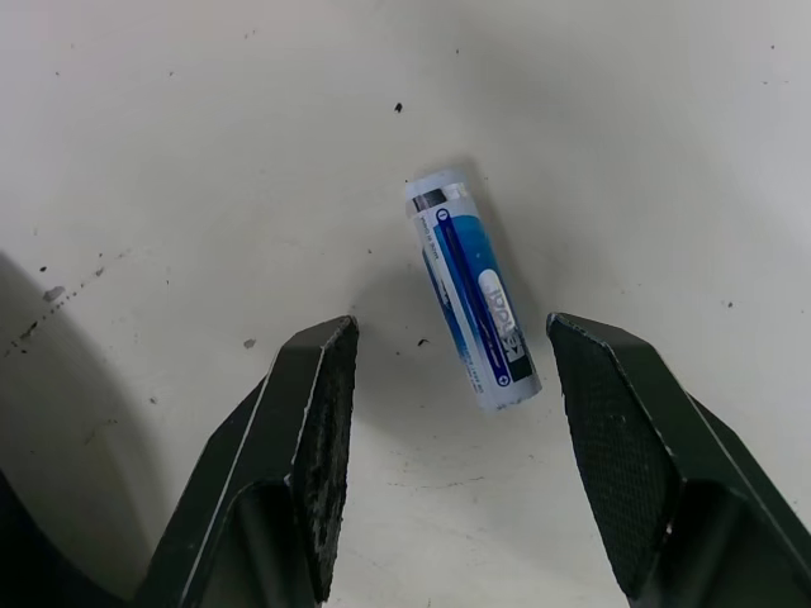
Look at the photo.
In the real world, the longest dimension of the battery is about 5 cm.
